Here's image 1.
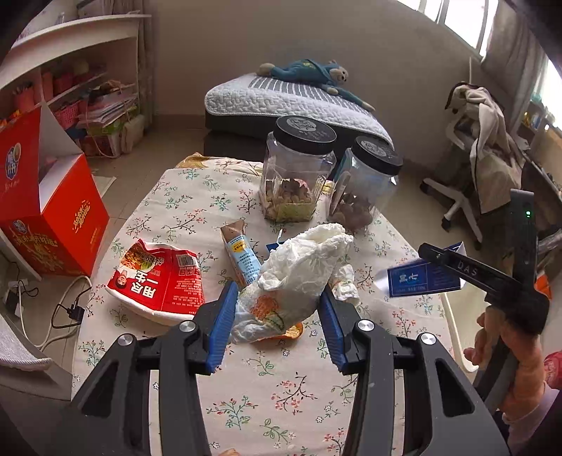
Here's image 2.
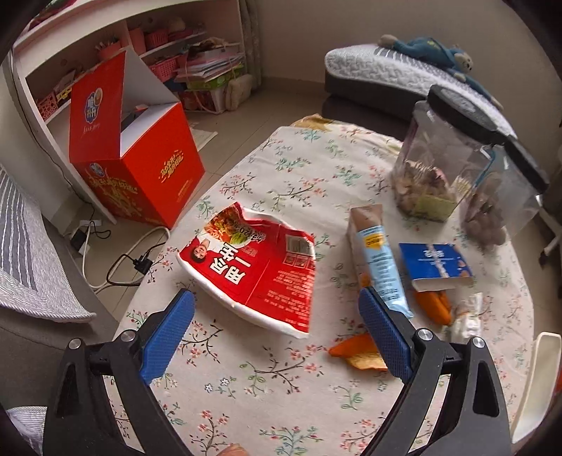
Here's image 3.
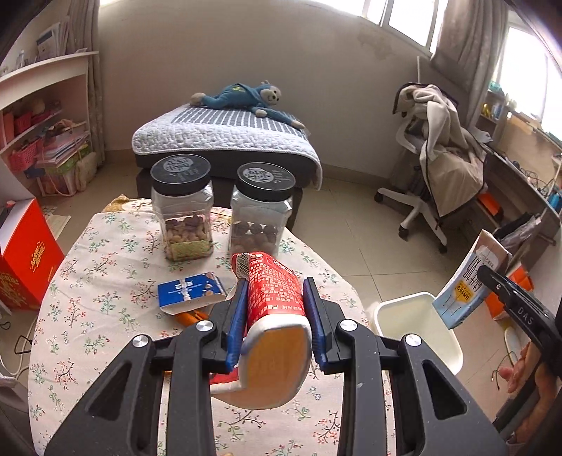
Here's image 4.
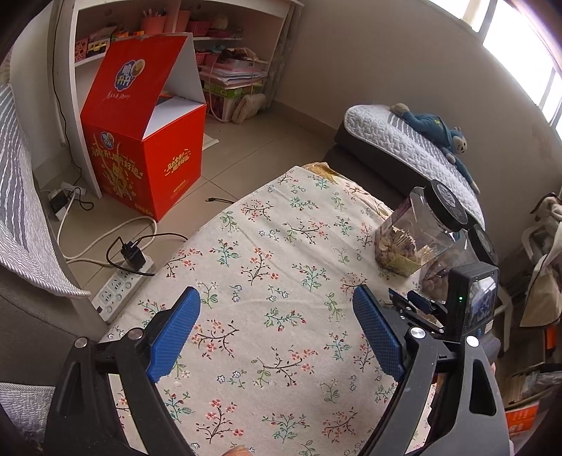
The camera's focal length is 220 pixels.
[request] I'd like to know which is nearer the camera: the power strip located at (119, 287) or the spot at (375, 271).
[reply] the spot at (375, 271)
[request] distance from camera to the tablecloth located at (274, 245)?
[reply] 0.324m
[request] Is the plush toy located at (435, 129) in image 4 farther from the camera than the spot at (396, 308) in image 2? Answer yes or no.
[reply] yes
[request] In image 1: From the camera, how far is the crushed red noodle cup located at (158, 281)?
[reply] 0.237m
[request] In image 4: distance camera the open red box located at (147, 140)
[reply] 0.374m
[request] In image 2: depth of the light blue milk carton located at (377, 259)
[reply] 0.171m
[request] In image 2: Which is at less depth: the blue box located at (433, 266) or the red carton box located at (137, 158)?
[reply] the blue box
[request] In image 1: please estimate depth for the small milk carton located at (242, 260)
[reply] 0.258m
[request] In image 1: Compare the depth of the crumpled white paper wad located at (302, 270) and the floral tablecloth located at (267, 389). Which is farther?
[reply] the floral tablecloth
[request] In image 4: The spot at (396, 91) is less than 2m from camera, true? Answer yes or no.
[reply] yes
